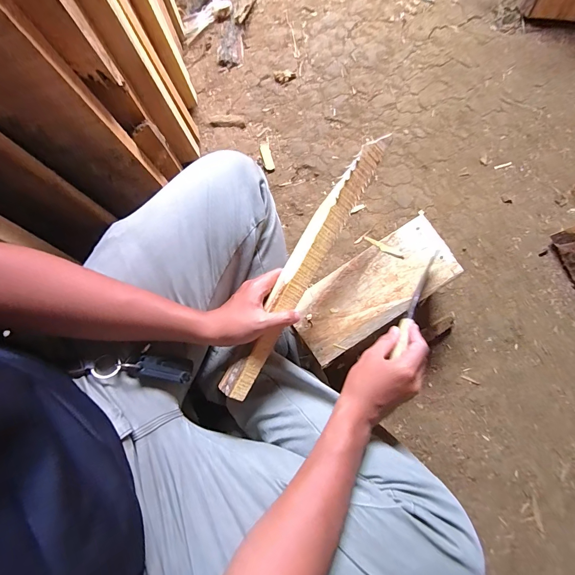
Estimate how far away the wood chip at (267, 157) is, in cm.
74.3
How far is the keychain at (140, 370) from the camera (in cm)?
41.3
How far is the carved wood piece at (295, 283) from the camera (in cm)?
45.1
